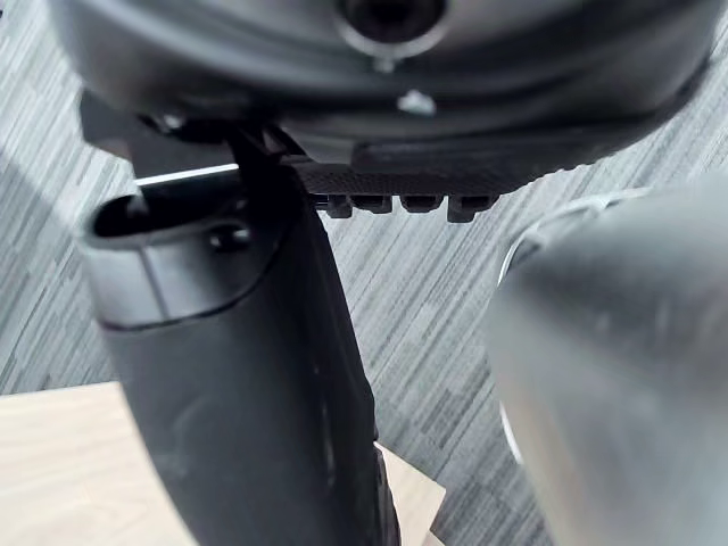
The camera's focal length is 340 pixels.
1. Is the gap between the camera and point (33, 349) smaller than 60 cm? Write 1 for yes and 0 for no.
0
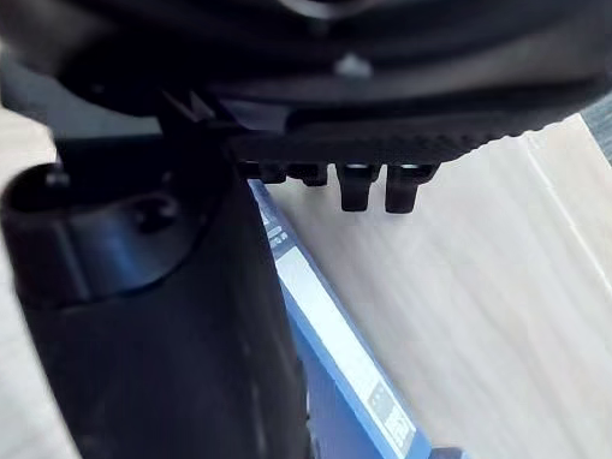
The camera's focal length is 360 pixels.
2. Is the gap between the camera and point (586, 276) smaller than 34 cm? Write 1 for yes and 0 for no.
1
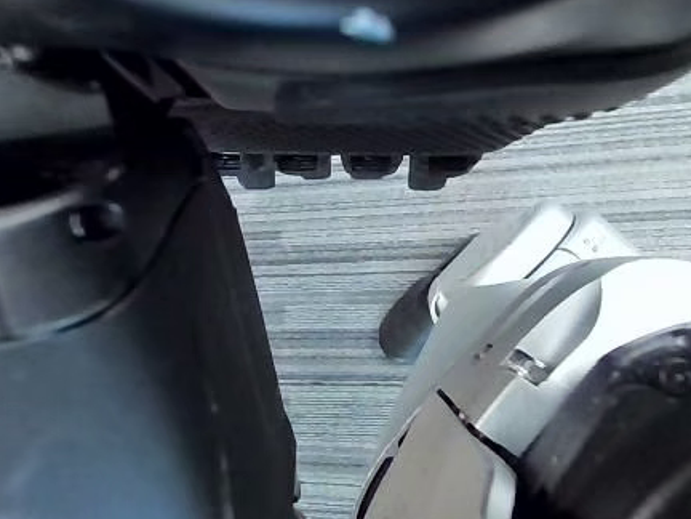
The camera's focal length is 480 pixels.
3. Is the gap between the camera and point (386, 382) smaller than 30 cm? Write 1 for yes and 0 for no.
0
